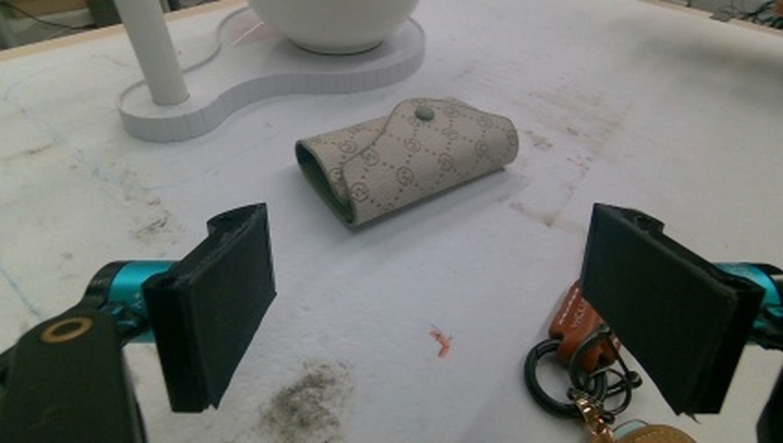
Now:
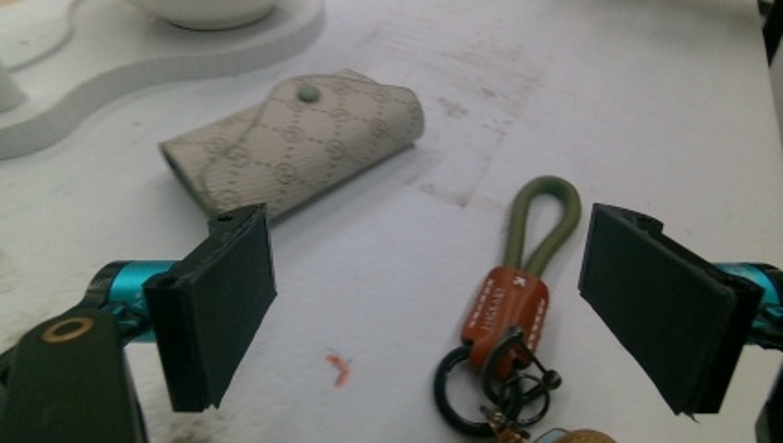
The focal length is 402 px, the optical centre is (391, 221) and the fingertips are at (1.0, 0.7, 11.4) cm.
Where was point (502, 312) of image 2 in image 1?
[588, 314]
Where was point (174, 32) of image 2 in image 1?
[300, 54]
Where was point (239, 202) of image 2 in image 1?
[366, 193]
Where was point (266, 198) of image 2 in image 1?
[387, 194]
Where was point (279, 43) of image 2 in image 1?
[388, 70]
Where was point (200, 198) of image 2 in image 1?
[332, 188]
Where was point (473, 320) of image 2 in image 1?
[562, 318]
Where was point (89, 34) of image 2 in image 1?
[233, 49]
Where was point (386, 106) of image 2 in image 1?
[489, 131]
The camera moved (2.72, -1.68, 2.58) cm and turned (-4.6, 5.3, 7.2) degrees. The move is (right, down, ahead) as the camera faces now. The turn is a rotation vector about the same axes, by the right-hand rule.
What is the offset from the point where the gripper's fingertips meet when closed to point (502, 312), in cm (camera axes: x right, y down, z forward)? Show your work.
Same point in image 1: (588, 314)
Lens distortion: small
Corrected for the turn = (588, 314) rotated by (4.6, -5.3, -7.2) degrees = (549, 256)
Parallax in y = 256 - 312 = -56 px
Pixels from centre = 256 - 221 = 35 px
Depth = (focal length * move down - pixels from centre * move ahead) / parallax = (402 * (-1.68) - 35 * 2.58) / (-56) = (-675.36 - 90.3) / (-56) = -765.66 / (-56) = 13.7 cm
Right of the camera = (x - centre x) * depth / focal length = (502 - 391) * 13.7 / 402 = 3.8 cm
Down from the camera = (y - centre y) * depth / focal length = (312 - 221) * 13.7 / 402 = 3.1 cm
Offset = (right, down, depth) - fingertips = (3.8, 3.1, 13.7) - (1.0, 0.7, 11.4) = (2.8, 2.4, 2.3) cm
Would closing now pinch that exact spot? no
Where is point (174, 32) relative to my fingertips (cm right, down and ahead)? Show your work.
Same point in image 1: (300, 54)
Lens distortion: small
Corrected for the turn = (300, 54) rotated by (4.6, -5.3, -7.2) degrees = (232, 26)
Parallax in x = 232 - 174 = 58 px
Pixels from centre = 232 - 391 = -159 px
Depth = (focal length * move right - pixels from centre * move ahead) / parallax = (402 * 2.72 - (-159) * 2.58) / 58 = (1093.44 - (-410.22)) / 58 = 1503.66 / 58 = 25.9 cm
Right of the camera: about -14.1 cm
Down from the camera: about -12.3 cm
Offset = (right, down, depth) - fingertips = (-14.1, -12.3, 25.9) - (1.0, 0.7, 11.4) = (-15.1, -13.0, 14.5) cm
Would closing now pinch that exact spot? no
